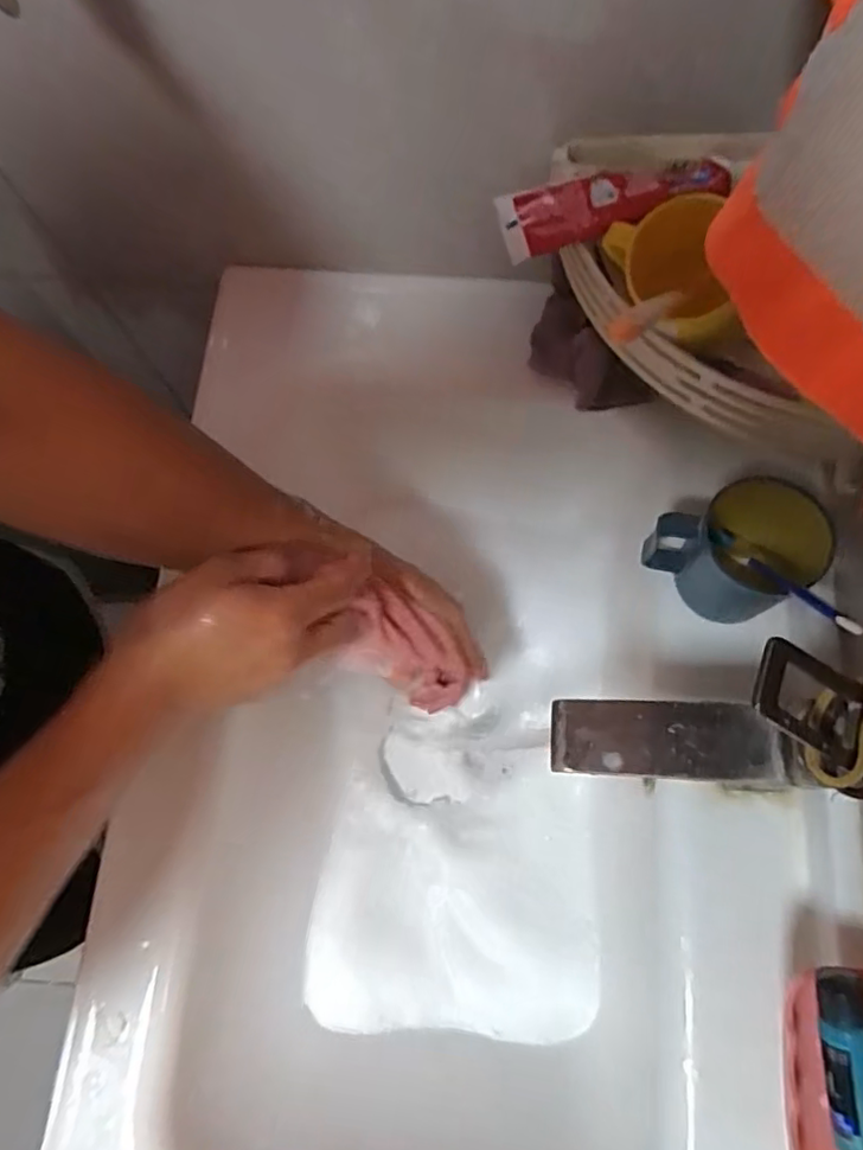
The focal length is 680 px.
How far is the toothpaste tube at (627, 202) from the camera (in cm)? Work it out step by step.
Edge pixels: (503, 236), (730, 169)
Actual size ≈ 16.1 cm
Apparent size = √((730 - 503)² + (236 - 169)²) = 237 px
Distance = focal length × actual size / apparent size = 680 × 16.1 / 237 = 46.2 cm
